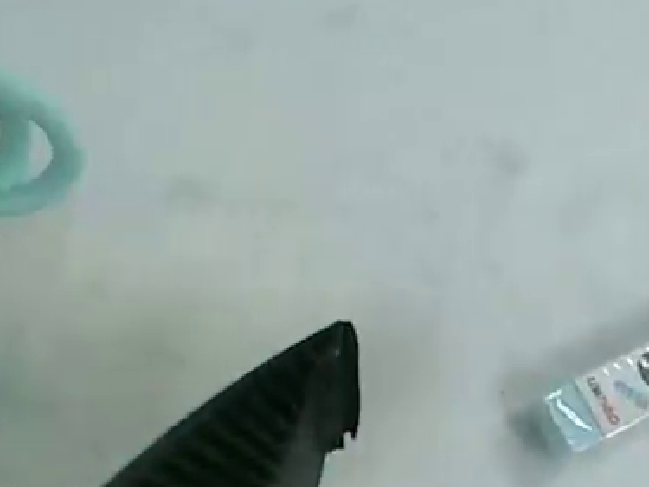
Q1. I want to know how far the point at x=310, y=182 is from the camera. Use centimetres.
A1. about 22.1 centimetres

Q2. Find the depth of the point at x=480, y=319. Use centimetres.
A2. about 20.4 centimetres

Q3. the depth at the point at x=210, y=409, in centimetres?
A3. about 11.4 centimetres

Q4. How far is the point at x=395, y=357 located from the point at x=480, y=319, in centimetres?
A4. about 2.5 centimetres

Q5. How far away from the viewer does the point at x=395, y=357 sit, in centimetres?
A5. about 20.2 centimetres

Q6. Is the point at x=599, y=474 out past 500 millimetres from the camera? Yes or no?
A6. no

